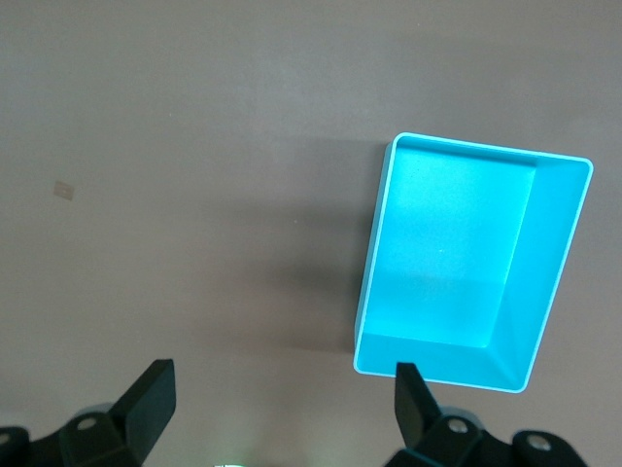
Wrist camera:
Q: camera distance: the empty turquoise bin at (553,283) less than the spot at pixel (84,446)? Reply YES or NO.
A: NO
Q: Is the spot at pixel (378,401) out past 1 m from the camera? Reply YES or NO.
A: NO
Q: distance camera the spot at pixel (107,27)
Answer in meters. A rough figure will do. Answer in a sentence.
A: The depth of the spot at pixel (107,27) is 0.51 m.
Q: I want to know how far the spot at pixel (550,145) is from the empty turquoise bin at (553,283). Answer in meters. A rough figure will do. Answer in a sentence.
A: The distance from the spot at pixel (550,145) to the empty turquoise bin at (553,283) is 0.20 m.
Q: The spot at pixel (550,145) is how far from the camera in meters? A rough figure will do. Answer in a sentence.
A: As far as I can tell, the spot at pixel (550,145) is 0.53 m from the camera.
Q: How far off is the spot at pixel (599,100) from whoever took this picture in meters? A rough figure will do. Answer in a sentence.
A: Seen from the camera, the spot at pixel (599,100) lies at a depth of 0.51 m.
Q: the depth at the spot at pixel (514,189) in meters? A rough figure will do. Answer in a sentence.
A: From the viewpoint of this photo, the spot at pixel (514,189) is 0.54 m away.
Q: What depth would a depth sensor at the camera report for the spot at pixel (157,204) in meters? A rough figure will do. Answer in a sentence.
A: The spot at pixel (157,204) appears at a camera distance of 0.56 m.
